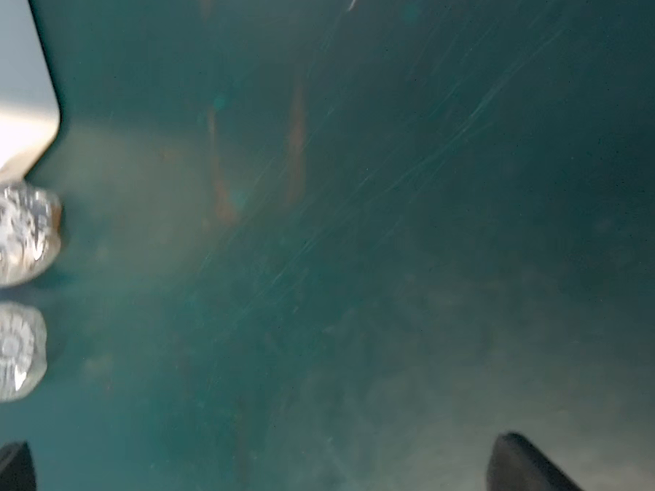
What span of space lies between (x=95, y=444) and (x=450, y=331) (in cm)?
22.3

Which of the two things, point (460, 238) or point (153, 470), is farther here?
point (153, 470)

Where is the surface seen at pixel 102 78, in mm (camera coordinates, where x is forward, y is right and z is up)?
(274, -138, 96)

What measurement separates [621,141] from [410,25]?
0.251 feet

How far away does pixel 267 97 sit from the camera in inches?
8.48

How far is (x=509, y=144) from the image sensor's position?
0.170 meters

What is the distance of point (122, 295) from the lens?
0.270 meters

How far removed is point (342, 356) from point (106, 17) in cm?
23.1

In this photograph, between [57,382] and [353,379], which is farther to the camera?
[57,382]

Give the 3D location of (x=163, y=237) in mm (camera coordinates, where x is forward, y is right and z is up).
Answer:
(251, -88, 5)

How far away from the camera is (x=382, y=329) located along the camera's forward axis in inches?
7.64

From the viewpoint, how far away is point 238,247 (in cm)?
22.7

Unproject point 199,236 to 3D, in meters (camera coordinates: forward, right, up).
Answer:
(0.239, -0.065, 0.005)

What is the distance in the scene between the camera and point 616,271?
15.9 cm

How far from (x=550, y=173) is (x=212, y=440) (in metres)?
0.180

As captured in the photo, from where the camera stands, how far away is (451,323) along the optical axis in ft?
0.596

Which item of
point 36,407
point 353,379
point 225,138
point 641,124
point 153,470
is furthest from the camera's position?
point 36,407

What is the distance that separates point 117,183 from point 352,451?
0.597 ft

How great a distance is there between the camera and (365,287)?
0.196 metres

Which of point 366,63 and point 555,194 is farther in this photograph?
point 366,63

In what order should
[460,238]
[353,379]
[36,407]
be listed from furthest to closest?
[36,407] → [353,379] → [460,238]

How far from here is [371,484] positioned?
199 millimetres
